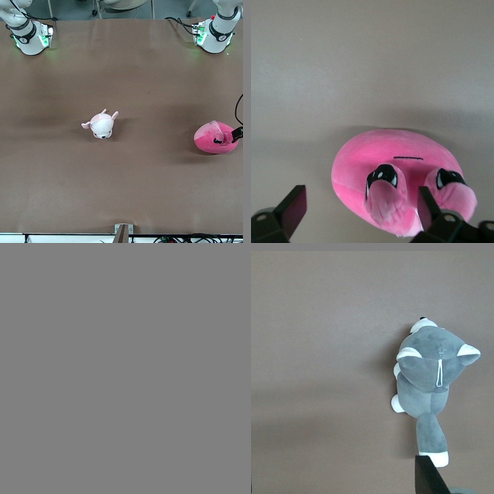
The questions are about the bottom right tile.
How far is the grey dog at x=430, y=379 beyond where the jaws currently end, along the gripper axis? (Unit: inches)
About 12.1 in, forward only.
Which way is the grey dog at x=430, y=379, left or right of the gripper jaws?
For the grey dog at x=430, y=379, it's right.
